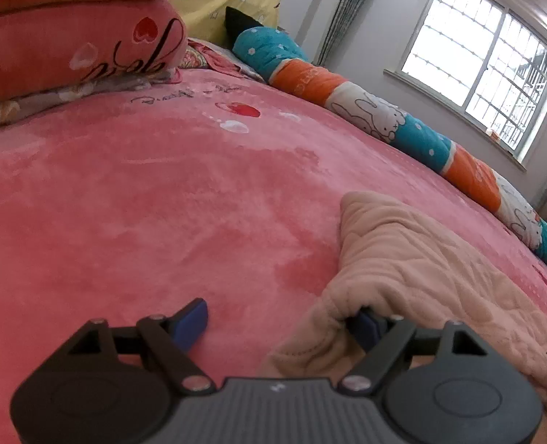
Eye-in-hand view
How far is the spot at <495, 207> from me, looking through this camera?
About 0.691 meters from the camera.
How much distance lies between the spot at <259, 149> and the spot at <272, 369>, point to point?
Estimated: 0.288 meters.
farther from camera: the spot at <272, 369> than the spot at <285, 324>?
no
Which is farther away in this picture, the spot at <259, 149> or the spot at <458, 75>?
Farther: the spot at <458, 75>
how far past the spot at <135, 331> is the spot at <462, 75>, depth-wise
That's about 1.584 meters.
Find the distance between the spot at <285, 324> and the spot at <462, 75>.
About 2.570 meters.
